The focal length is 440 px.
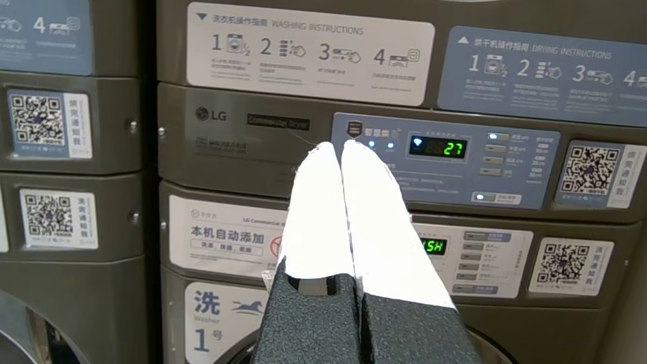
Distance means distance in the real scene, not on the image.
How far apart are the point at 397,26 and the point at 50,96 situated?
0.431 metres

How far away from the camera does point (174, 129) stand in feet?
1.808

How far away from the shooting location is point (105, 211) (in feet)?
1.963

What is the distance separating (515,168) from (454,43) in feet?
0.571

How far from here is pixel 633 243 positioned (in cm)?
62.7

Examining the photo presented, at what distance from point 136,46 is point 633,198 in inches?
26.64

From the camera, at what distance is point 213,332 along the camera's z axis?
638 mm

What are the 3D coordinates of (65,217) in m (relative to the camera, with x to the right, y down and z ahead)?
(-0.354, 0.049, 0.590)

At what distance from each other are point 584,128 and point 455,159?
0.160 meters

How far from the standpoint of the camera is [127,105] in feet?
1.862

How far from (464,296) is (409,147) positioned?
0.762 feet

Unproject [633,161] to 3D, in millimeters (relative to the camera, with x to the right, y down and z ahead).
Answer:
(392, -26, 577)

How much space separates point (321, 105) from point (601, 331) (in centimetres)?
54.6

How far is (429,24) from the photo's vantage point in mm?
494

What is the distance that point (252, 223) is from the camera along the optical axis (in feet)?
1.902

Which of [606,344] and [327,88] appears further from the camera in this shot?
[606,344]

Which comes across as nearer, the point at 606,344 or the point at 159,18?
the point at 159,18

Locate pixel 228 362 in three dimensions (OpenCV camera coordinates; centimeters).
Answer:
(-14.2, 26.7, 65.5)

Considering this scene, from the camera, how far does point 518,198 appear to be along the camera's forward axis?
1.879 ft

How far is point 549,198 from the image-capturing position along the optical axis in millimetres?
578
